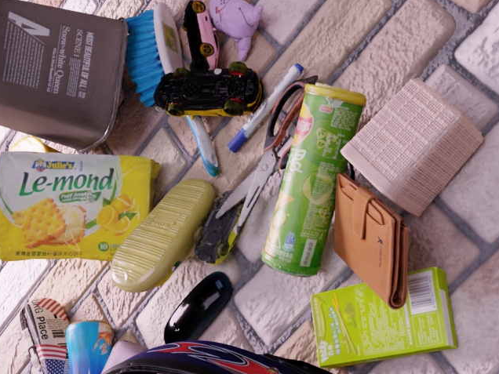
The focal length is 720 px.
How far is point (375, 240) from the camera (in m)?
0.75
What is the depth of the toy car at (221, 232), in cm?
95.2
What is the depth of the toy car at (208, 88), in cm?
99.0
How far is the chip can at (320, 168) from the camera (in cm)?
83.2
